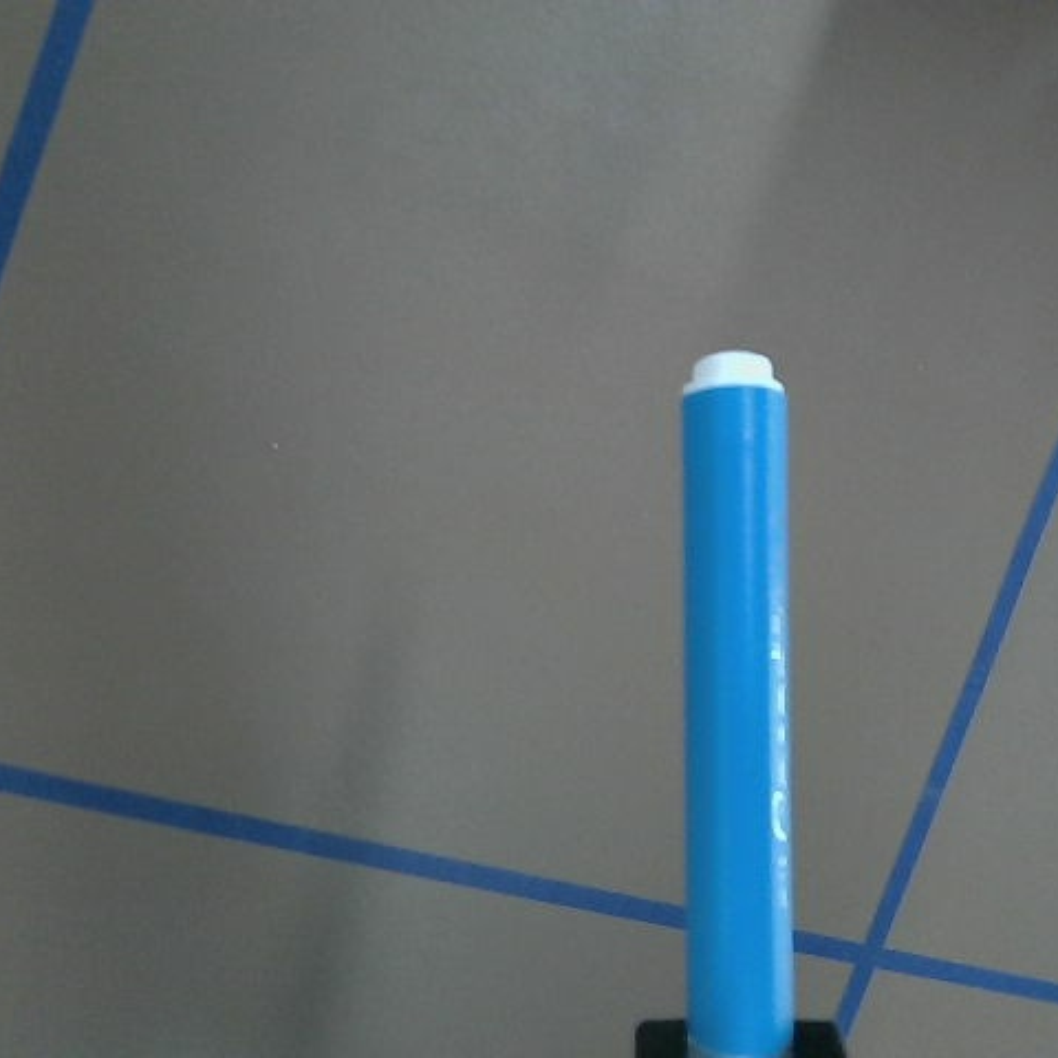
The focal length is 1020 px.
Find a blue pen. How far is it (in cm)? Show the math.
Pixel: (732, 397)
Edge pixels: (687, 704), (788, 703)
Apparent span = √((788 − 687)² + (704 − 703)²) = 101 px
Actual span ≈ 1.4 cm
Distance = focal length × actual span / apparent span = 1020 × 1.4 / 101 = 14.1 cm
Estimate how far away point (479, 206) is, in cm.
35.9
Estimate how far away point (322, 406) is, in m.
0.36
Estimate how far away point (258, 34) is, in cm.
33.4
